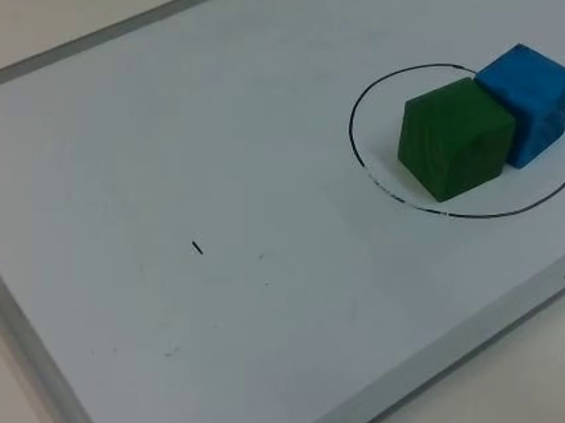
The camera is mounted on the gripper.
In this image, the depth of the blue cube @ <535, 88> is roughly 51.0 centimetres.
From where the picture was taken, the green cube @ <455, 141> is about 48.4 centimetres away.
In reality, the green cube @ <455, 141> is 7.3 centimetres wide.
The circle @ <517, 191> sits 52.5 centimetres from the camera.
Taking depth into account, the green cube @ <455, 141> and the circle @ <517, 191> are 6.9 centimetres apart.
